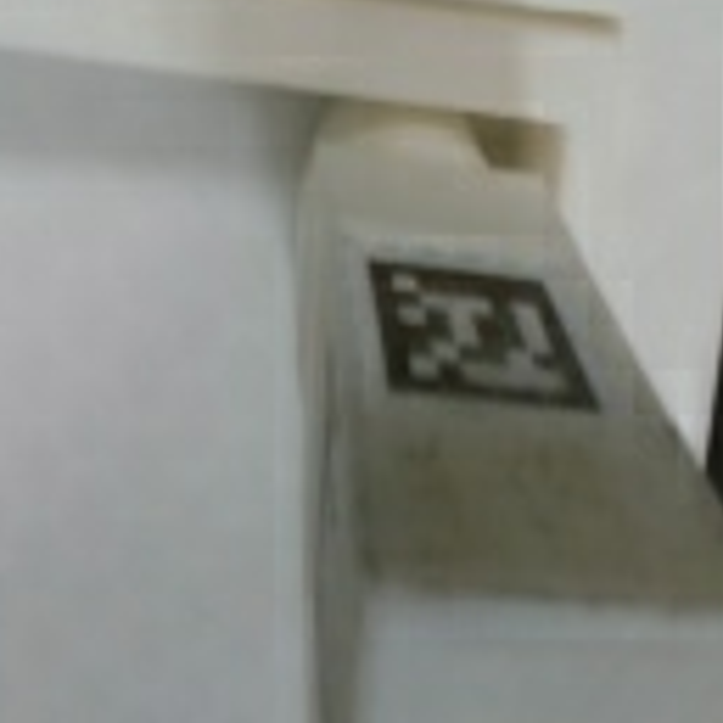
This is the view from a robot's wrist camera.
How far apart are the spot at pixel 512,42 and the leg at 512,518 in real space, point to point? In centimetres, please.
5.8 centimetres.
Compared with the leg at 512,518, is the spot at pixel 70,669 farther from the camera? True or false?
True.
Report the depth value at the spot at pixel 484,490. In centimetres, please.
7.0 centimetres.
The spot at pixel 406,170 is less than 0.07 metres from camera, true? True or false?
False.
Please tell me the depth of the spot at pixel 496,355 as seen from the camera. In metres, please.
0.086 metres.
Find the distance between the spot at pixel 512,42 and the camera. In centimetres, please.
11.6 centimetres.
